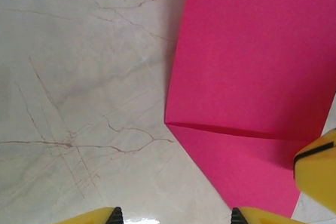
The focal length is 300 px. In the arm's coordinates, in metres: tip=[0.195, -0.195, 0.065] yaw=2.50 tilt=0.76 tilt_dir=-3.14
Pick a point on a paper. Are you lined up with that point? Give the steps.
Paper: pixel (269, 56)
Where the gripper would land if it went straight down: (108, 186)
Offset right in the picture ≈ 0.075 m
Offset up in the picture ≈ 0.060 m
Picture right, in the arm's axes = (cos(yaw), sin(yaw)) = (cos(2.50), sin(2.50)) = (-0.801, 0.598)
Picture up, in the arm's axes = (-sin(yaw), cos(yaw)) = (-0.598, -0.801)
Move = offset right · picture right + offset up · picture up = 0.075 · (-0.801, 0.598) + 0.060 · (-0.598, -0.801) = (-0.096, -0.003) m
Target = tip + move = (0.195, -0.195) + (-0.096, -0.003) = (0.099, -0.198) m
Length of the move = √((-0.096)² + (-0.003)²) = 0.096 m
Lined up (within 0.02 m)? 0.096 ≥ 0.02, so no
